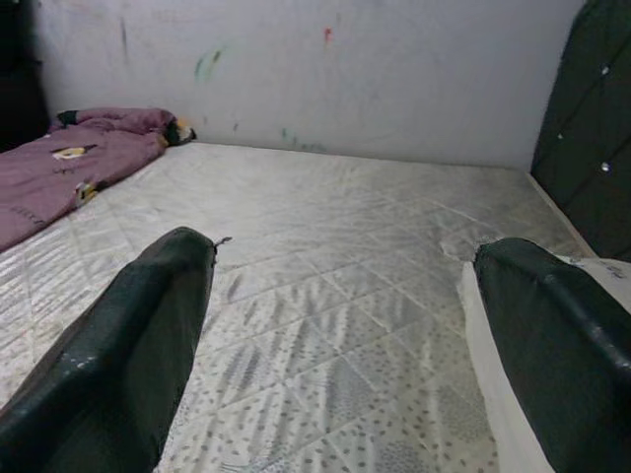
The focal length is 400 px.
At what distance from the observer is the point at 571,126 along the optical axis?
41.57 inches

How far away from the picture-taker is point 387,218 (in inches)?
39.81

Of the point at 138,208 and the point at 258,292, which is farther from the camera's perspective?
the point at 138,208

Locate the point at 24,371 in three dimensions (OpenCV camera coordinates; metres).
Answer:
(-0.414, 0.196, 0.569)

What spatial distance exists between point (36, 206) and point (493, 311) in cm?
113.2

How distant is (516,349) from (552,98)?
135.3 cm

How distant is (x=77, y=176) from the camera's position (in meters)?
1.13

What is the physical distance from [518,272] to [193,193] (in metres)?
1.11

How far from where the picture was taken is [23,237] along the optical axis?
0.88 meters

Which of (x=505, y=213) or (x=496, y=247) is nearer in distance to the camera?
(x=496, y=247)

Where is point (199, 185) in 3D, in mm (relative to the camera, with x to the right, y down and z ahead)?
(-338, -137, 1165)

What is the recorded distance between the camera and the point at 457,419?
52.1 centimetres

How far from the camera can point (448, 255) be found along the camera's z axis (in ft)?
2.84

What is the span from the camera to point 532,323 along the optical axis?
7.9 cm

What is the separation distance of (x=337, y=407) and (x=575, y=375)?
1.665 ft

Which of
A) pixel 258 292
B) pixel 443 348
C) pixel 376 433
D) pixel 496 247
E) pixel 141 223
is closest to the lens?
pixel 496 247

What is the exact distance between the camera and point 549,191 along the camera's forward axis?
1.14 m

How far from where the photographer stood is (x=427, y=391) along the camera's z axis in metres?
0.56

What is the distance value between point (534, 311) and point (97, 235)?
3.247 ft

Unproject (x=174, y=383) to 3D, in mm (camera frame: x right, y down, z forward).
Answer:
(-28, 30, 79)

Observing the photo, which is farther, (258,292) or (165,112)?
(165,112)

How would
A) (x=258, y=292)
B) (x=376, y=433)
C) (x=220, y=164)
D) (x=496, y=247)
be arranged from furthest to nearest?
(x=220, y=164)
(x=258, y=292)
(x=376, y=433)
(x=496, y=247)

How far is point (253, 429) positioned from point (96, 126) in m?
1.39
